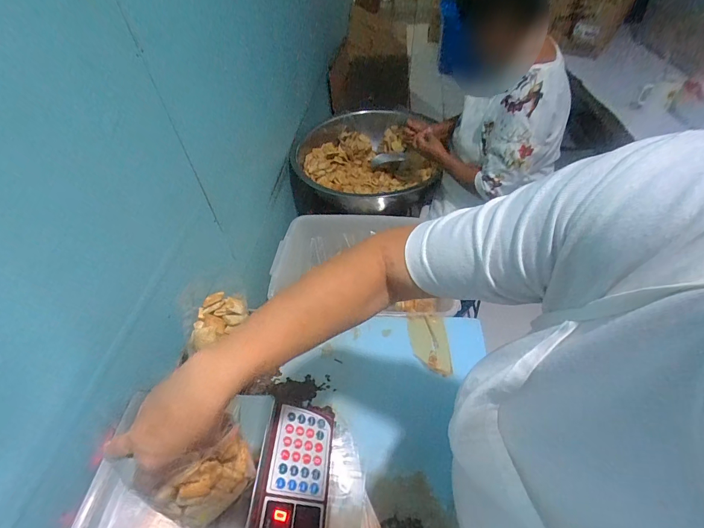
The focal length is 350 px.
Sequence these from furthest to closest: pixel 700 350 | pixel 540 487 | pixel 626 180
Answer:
pixel 540 487
pixel 626 180
pixel 700 350

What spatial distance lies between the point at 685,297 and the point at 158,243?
2.973 feet

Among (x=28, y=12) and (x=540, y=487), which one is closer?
(x=540, y=487)

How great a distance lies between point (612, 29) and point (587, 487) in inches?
72.43

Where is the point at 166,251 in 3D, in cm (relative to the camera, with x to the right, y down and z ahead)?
(-44.8, -3.0, 84.5)

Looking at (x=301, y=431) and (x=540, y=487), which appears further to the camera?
(x=301, y=431)

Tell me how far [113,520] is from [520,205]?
58.7cm

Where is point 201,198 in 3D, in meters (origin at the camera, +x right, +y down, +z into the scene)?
(-0.348, -0.151, 0.809)

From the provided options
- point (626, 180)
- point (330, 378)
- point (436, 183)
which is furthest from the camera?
point (436, 183)

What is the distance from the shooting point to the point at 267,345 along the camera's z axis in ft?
1.022

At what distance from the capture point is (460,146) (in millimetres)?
1021

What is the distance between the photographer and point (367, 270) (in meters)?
0.336

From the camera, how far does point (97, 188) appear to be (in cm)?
75.0

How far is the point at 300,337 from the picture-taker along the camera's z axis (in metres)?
0.322

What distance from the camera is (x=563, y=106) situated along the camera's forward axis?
84.2cm

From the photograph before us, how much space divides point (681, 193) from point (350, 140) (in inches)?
55.90

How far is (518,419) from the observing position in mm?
259

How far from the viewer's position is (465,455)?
0.884ft

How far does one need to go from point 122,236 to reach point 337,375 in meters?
0.568

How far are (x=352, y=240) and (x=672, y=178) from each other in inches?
32.29

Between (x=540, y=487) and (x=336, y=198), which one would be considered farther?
(x=336, y=198)

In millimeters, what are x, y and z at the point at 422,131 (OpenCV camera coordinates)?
(231, -432, 1146)

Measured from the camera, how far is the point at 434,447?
1.884ft
